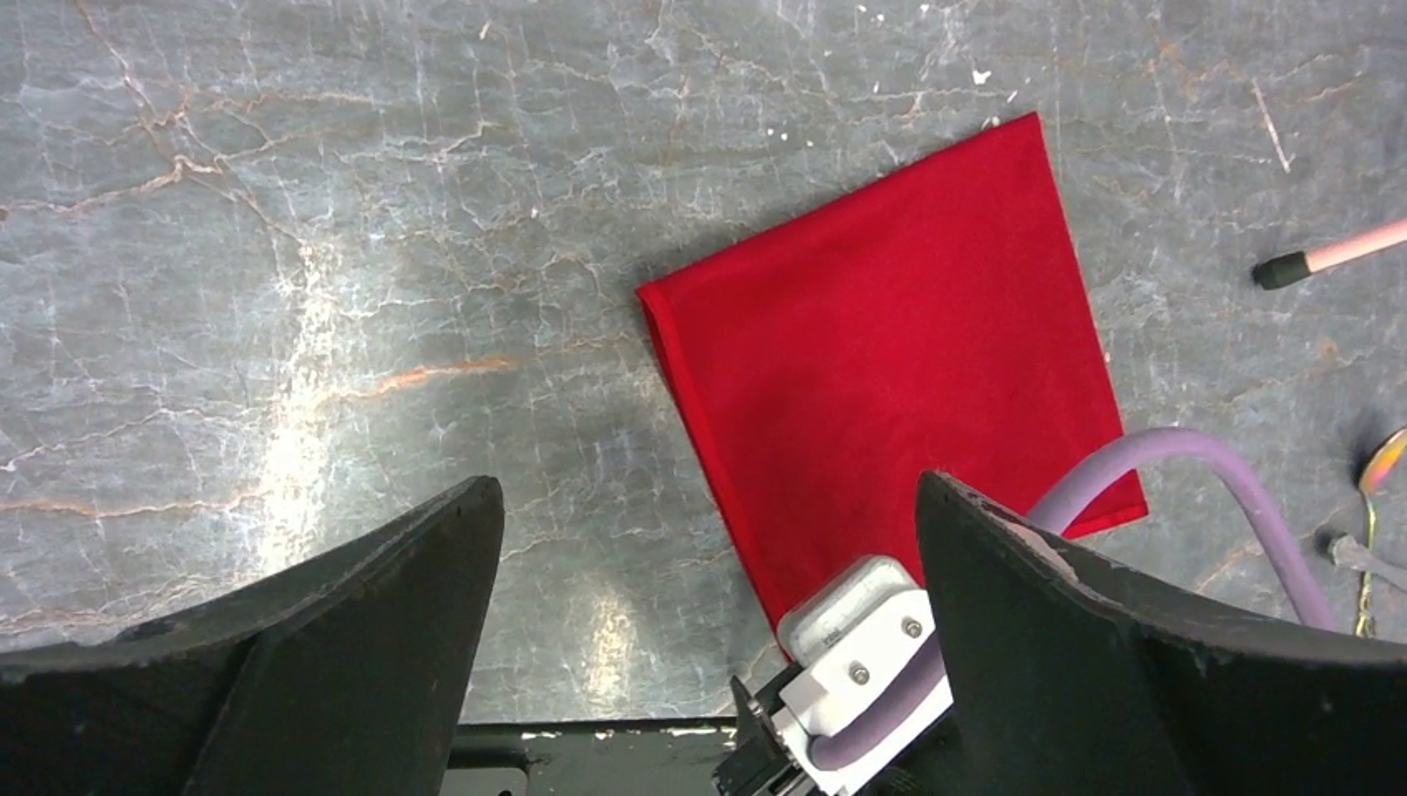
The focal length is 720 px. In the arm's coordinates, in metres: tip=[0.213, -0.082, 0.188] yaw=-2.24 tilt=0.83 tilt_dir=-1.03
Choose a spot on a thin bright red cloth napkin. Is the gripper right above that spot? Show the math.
Thin bright red cloth napkin: at (876, 344)
Where the gripper would land: (563, 396)
Gap right in the image ≈ 0.158 m
Gap up in the image ≈ 0.019 m
Image right, in the arm's axes = (cos(yaw), sin(yaw)) = (cos(-2.24), sin(-2.24)) = (-0.620, -0.784)
Image up, in the arm's axes = (-sin(yaw), cos(yaw)) = (0.784, -0.620)
Move = gap right × image right + gap up × image up = 0.158 × (-0.620, -0.784) + 0.019 × (0.784, -0.620) = (-0.083, -0.136) m
Goal = tip + move = (0.213, -0.082) + (-0.083, -0.136) = (0.130, -0.218) m
Distance to move = √((-0.083)² + (-0.136)²) = 0.159 m
Lined up (within 0.02 m)? 0.159 ≥ 0.02, so no
